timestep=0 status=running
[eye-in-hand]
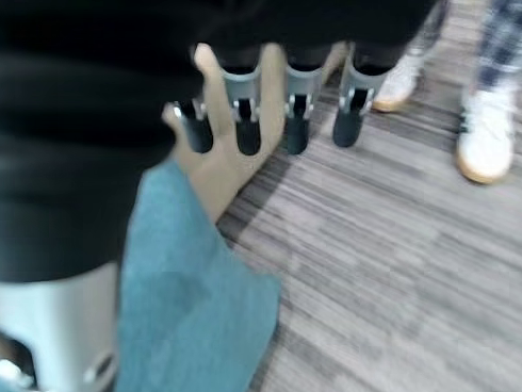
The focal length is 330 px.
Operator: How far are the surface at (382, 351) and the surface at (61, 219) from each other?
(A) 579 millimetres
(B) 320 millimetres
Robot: A
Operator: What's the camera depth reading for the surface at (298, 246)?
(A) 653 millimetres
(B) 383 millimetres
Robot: A
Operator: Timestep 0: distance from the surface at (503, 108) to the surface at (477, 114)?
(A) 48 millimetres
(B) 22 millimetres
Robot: A
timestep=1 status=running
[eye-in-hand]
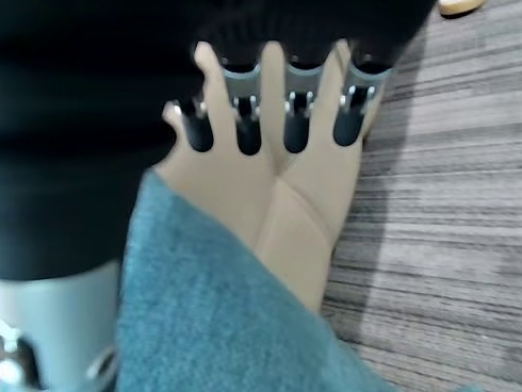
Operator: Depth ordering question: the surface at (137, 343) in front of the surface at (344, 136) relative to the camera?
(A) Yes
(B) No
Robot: A
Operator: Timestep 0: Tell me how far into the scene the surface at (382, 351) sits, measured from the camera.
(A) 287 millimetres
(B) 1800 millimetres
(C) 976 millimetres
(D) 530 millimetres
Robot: D
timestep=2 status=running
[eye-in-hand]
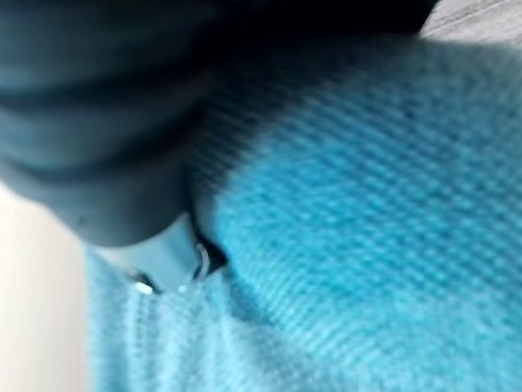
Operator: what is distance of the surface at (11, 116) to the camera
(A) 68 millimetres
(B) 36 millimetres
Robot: A
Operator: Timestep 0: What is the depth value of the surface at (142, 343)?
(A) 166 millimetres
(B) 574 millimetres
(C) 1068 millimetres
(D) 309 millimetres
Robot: D
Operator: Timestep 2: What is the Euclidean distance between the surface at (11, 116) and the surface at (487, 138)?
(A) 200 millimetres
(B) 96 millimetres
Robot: B
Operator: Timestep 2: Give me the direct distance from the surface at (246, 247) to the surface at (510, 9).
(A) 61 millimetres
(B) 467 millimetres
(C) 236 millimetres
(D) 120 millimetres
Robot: B
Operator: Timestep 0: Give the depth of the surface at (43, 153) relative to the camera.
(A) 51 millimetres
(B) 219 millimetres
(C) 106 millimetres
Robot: A
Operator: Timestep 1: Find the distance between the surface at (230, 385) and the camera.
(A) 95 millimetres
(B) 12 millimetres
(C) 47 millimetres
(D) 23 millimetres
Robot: A
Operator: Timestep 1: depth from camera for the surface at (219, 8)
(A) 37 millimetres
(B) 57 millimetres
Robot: B
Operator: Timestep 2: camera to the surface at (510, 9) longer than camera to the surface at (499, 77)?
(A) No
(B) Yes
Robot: B
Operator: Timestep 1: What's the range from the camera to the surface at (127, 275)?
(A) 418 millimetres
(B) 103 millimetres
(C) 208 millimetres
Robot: B
